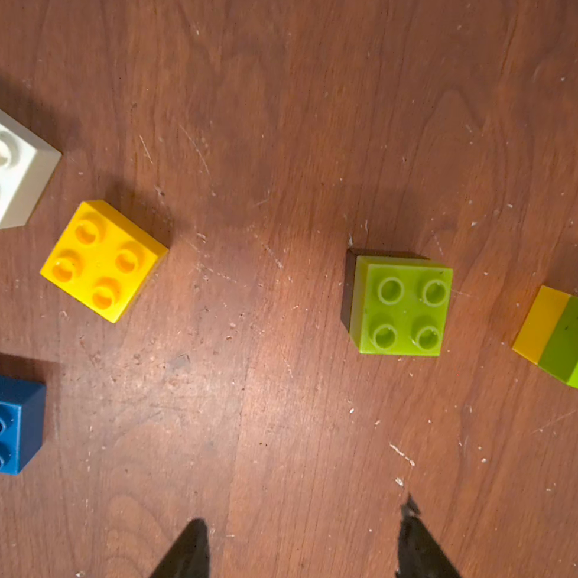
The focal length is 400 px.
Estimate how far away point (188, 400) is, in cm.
18.5
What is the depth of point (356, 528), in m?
0.214
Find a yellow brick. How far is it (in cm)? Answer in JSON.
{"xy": [104, 257], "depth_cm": 14.6}
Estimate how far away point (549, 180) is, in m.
0.176
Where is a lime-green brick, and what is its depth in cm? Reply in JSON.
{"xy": [399, 307], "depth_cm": 14.1}
